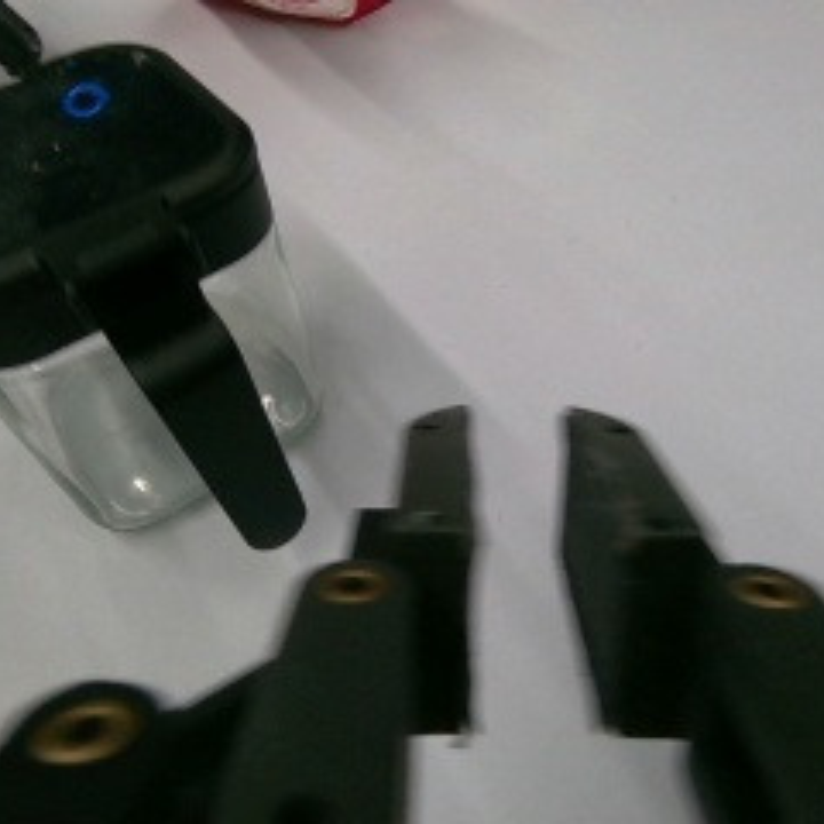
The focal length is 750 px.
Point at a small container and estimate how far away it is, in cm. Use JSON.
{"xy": [60, 204], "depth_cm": 13.9}
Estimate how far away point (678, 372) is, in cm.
21.3
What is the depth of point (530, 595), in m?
0.177
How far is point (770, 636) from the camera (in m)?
0.065
